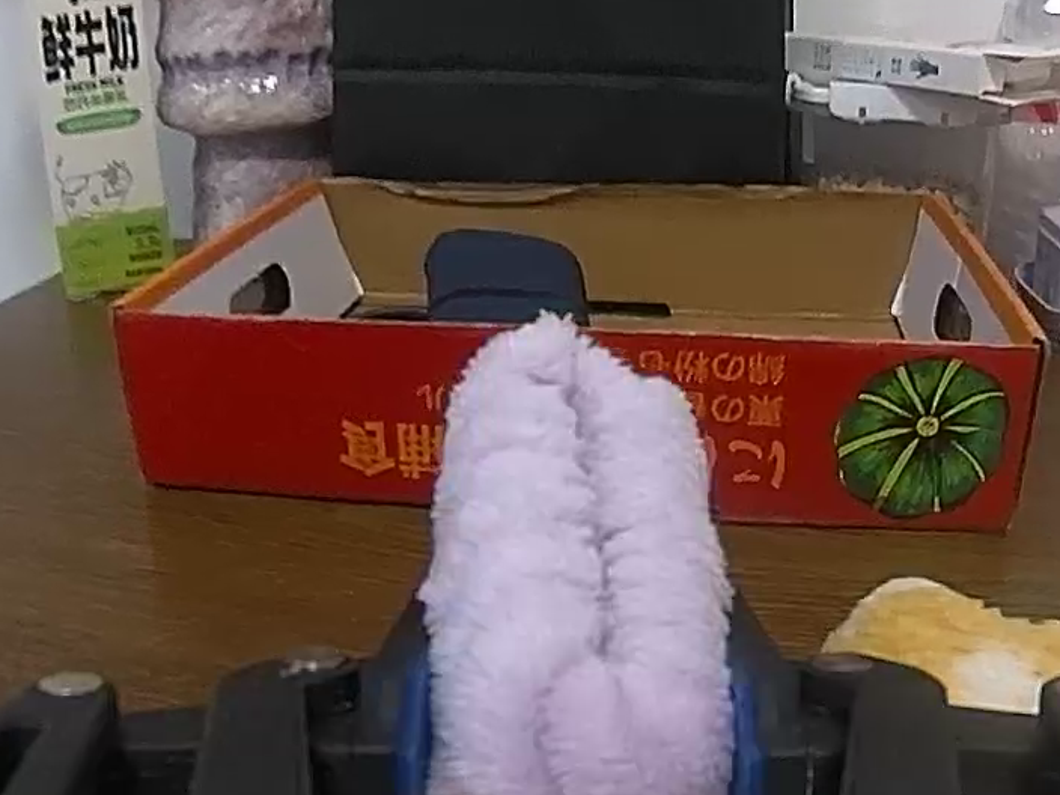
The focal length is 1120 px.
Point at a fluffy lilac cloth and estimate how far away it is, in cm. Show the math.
Location: (578, 569)
Edges: (425, 607), (724, 650)
Apparent size = sqrt((724 - 425)^2 + (650 - 607)^2) = 302 px
True size ≈ 3.1 cm
Depth = focal length * true size / apparent size = 1120 * 3.1 / 302 = 11.5 cm
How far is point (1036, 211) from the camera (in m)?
0.60
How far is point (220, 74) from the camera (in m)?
0.61
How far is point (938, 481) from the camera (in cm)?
36.6
